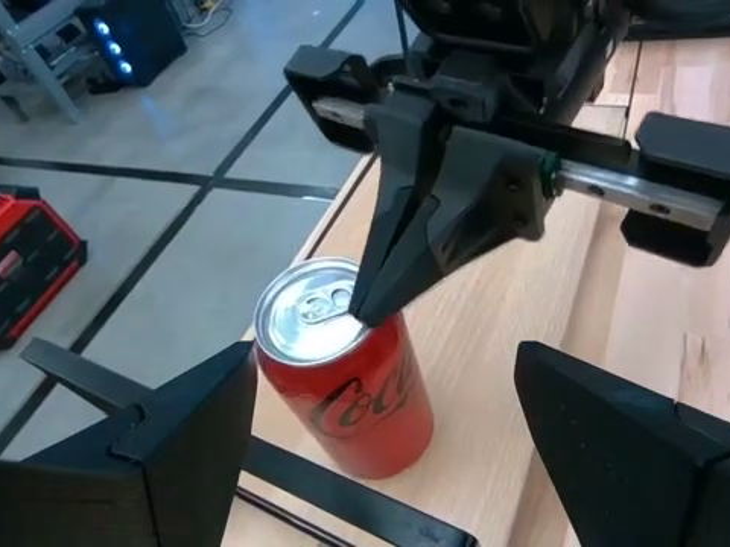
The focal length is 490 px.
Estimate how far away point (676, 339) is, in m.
0.31
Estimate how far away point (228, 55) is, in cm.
300.9
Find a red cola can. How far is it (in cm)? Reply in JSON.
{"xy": [350, 386], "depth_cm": 19.5}
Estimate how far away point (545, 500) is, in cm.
27.5
